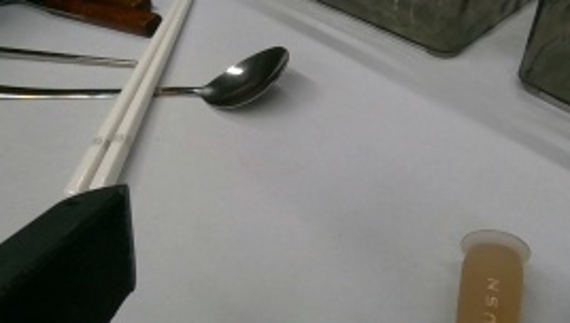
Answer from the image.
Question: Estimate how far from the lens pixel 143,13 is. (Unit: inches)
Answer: 11.8 in.

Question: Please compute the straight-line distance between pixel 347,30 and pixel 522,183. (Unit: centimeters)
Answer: 13.6 cm.

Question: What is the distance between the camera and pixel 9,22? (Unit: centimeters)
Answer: 33.4 cm.

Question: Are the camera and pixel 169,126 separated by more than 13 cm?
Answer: Yes.

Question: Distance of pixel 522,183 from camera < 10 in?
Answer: Yes.

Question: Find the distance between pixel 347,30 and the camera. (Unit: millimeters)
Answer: 264 mm.

